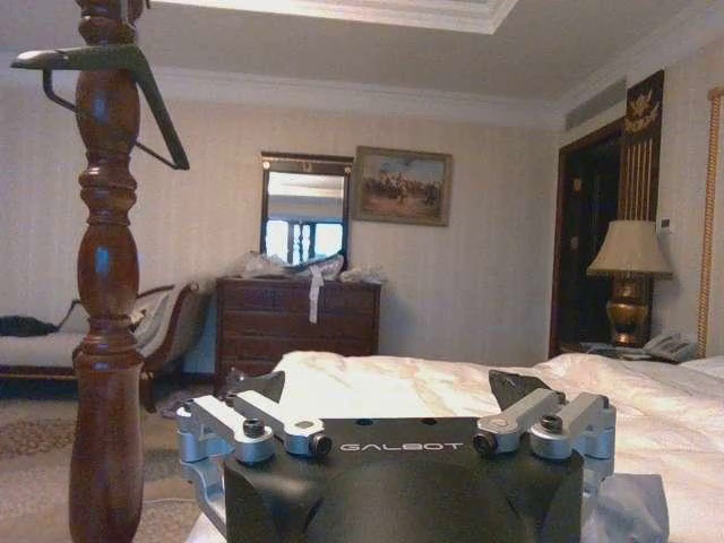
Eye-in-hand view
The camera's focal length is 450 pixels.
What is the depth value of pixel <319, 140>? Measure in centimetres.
366.8 centimetres
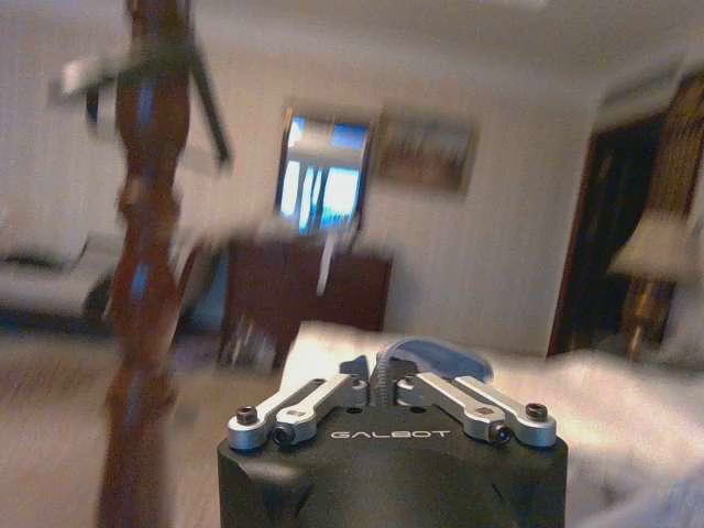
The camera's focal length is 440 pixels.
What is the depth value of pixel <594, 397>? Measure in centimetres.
149.4 centimetres
